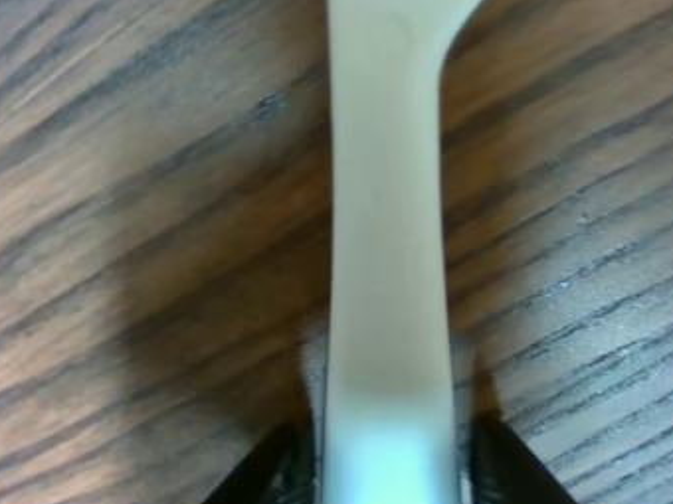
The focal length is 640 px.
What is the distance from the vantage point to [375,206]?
0.255 ft

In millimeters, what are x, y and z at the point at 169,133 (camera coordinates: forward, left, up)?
(79, 20, 14)

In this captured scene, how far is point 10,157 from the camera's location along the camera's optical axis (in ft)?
0.27

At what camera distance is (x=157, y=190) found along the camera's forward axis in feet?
0.27

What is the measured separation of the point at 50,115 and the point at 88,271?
0.02 meters

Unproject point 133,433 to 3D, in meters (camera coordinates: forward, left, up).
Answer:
(0.098, 0.030, -0.027)

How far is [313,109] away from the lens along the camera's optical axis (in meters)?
0.08

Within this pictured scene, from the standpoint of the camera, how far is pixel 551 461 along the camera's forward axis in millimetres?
95

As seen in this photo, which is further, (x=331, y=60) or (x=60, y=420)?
(x=60, y=420)

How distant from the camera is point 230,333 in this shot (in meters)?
0.09

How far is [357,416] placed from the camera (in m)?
0.09

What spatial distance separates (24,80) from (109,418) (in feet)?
0.16

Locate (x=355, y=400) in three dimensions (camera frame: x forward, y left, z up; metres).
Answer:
(0.086, -0.003, -0.020)

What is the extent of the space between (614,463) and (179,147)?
3.03 inches

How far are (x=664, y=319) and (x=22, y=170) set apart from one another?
0.281 feet

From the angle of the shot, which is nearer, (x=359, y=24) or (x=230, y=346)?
(x=359, y=24)

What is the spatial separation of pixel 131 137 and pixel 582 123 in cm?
5.5

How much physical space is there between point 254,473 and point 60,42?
55 millimetres

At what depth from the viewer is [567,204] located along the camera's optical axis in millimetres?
79

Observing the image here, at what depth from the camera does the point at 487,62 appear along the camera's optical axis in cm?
7.3
